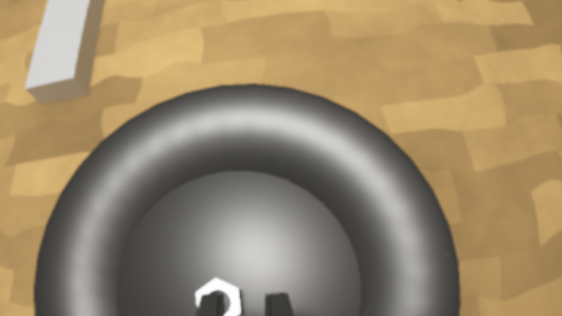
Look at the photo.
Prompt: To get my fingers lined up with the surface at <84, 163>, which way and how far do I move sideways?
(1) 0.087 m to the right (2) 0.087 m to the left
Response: (2) 0.087 m to the left

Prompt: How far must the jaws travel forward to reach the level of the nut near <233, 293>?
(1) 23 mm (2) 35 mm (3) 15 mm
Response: (2) 35 mm

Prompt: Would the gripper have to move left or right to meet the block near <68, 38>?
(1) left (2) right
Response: (1) left

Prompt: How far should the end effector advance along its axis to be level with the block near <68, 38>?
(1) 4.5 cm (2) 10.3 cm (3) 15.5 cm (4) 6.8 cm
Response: (3) 15.5 cm

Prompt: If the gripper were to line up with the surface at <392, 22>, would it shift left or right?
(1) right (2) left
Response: (1) right

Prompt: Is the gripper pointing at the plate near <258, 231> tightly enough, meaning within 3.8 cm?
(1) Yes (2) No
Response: (1) Yes

